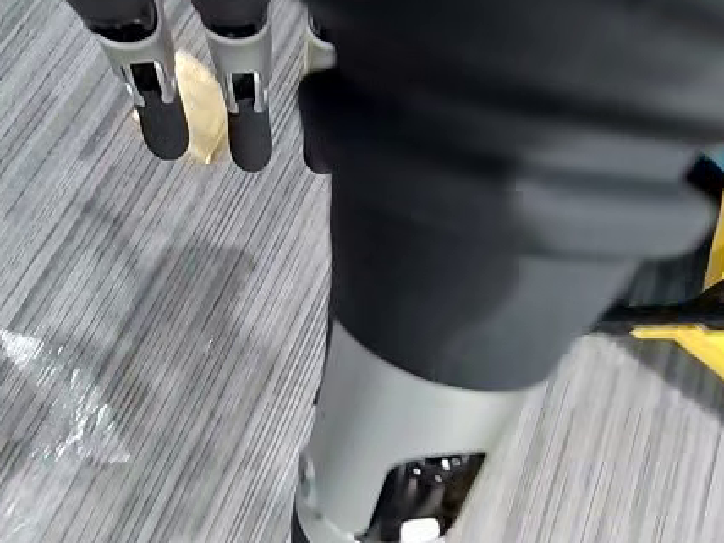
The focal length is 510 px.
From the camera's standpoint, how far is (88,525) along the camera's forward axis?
52.9 cm

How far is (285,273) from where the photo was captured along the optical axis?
0.66 m

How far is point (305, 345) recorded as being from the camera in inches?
25.71

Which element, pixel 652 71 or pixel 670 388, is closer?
pixel 652 71

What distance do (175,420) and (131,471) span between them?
71mm

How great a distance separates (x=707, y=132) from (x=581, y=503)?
2.733 ft

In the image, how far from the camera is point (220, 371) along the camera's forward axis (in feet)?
1.99

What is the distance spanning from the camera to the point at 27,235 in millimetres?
552

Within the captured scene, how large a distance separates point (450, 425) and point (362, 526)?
7.4cm

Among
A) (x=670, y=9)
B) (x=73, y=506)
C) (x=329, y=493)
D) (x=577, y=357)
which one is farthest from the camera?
(x=577, y=357)

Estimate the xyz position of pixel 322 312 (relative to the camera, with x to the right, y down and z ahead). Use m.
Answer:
(-0.053, 0.053, 0.667)

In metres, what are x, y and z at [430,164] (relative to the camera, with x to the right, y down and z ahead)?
(0.007, -0.012, 0.058)

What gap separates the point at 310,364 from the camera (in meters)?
0.65

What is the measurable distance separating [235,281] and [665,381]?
0.71 meters

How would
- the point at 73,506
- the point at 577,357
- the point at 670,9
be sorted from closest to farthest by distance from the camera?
1. the point at 670,9
2. the point at 73,506
3. the point at 577,357

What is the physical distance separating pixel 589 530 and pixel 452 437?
83.0 centimetres

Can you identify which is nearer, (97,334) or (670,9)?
(670,9)

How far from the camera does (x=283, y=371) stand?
25.11 inches

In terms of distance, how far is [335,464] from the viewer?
3.81 inches

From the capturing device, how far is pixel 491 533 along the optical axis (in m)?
0.70

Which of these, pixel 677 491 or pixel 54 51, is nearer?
pixel 54 51

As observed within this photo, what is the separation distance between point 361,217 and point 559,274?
0.083ft

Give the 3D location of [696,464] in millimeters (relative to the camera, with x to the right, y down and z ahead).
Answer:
(542, 316, 884)
